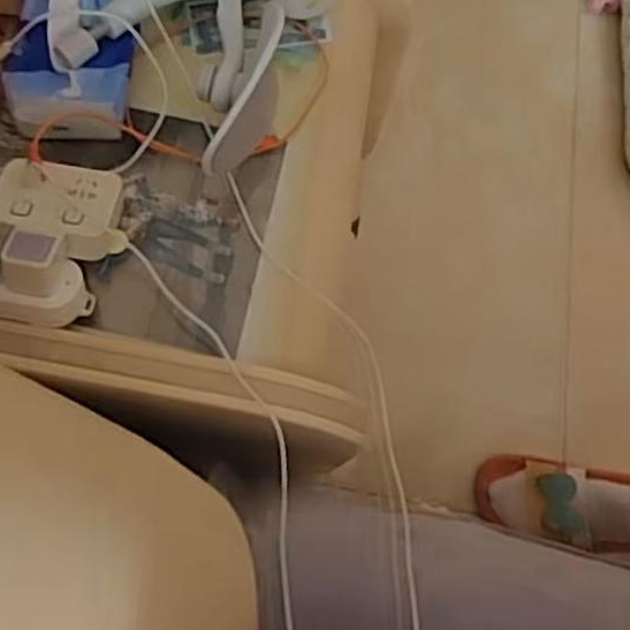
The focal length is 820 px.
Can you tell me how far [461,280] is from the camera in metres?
1.360

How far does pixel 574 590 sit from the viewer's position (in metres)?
0.731

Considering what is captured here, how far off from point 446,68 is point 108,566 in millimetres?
1073

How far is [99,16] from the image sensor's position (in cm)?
68.1

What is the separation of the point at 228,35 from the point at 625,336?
91.1 centimetres

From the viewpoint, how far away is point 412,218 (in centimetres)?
133.6

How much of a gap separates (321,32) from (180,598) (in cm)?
52.9

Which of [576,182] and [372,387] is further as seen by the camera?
[576,182]

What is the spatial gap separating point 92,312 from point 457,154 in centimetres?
79.2

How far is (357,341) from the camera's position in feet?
2.452

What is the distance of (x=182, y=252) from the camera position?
713 millimetres

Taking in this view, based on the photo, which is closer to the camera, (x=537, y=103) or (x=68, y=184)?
(x=68, y=184)

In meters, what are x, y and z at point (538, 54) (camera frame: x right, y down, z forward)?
(0.370, -0.432, 1.339)

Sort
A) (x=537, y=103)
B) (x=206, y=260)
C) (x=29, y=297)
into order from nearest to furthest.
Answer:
(x=29, y=297) < (x=206, y=260) < (x=537, y=103)

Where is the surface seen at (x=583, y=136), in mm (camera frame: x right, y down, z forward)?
(428, -289, 1319)

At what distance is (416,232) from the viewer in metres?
1.342

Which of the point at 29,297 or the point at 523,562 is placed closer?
the point at 29,297

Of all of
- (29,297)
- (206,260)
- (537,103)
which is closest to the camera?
(29,297)

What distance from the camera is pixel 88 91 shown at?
26.88 inches

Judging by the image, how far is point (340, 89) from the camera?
124.3 centimetres

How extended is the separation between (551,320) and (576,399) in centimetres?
12.6

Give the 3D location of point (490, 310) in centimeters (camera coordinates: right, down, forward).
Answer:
(28.1, -1.3, 136.6)

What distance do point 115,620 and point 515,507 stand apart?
0.827 metres
